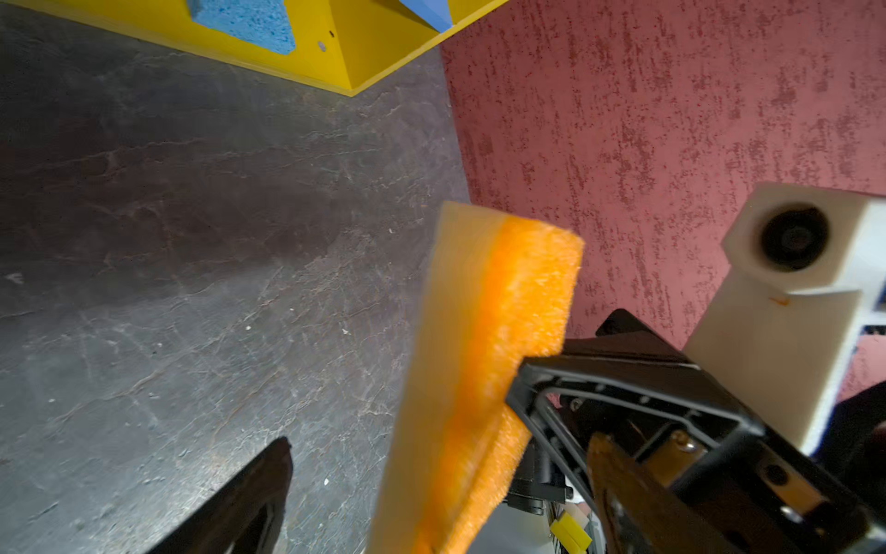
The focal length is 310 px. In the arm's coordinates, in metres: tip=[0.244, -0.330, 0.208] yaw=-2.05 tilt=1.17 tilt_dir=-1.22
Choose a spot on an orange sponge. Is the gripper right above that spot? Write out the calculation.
Orange sponge: at (475, 451)
Where the gripper would land: (167, 414)
Gap right in the image: about 0.022 m
Gap up in the image: about -0.002 m
Image right, in the arm's axes = (cos(yaw), sin(yaw)) = (cos(-2.05), sin(-2.05)) = (-0.461, -0.887)
Image up, in the arm's axes = (-sin(yaw), cos(yaw)) = (0.887, -0.461)
Move = gap right * image right + gap up * image up = 0.022 * (-0.461, -0.887) + (-0.002) * (0.887, -0.461) = (-0.012, -0.019) m
Target = tip + move = (0.244, -0.330) + (-0.012, -0.019) = (0.232, -0.349) m
Distance to move = sqrt((-0.012)^2 + (-0.019)^2) = 0.022 m
Lined up (within 0.02 m)? 0.022 >= 0.02, so no
